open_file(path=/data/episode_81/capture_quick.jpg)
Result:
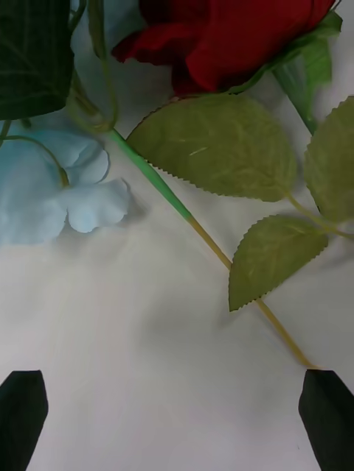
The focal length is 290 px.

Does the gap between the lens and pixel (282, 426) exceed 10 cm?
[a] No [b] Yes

[b]

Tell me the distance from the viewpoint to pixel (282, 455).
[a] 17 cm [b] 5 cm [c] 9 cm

[a]

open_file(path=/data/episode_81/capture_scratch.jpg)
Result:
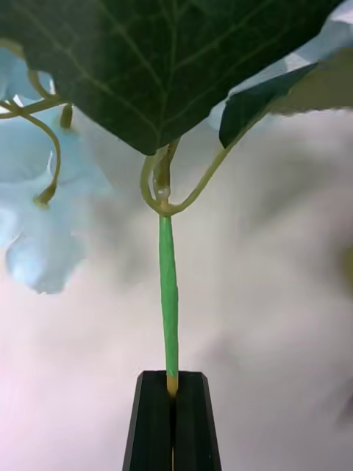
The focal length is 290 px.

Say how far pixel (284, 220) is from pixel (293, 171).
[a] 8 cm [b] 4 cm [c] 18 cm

[b]

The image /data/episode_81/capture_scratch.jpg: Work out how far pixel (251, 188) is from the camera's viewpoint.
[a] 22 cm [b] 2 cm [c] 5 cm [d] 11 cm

[a]

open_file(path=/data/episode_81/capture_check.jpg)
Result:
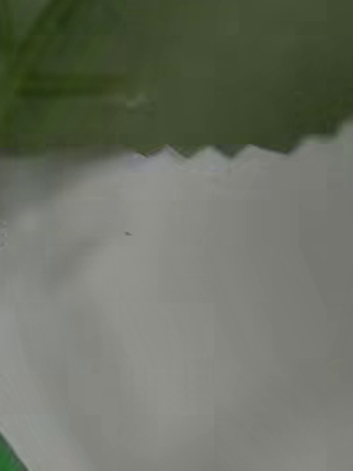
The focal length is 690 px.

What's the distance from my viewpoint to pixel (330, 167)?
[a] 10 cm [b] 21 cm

[a]

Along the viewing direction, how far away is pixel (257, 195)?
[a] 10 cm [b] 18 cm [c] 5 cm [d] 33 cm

[a]

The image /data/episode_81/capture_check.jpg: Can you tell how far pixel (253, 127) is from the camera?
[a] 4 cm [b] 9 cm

[b]

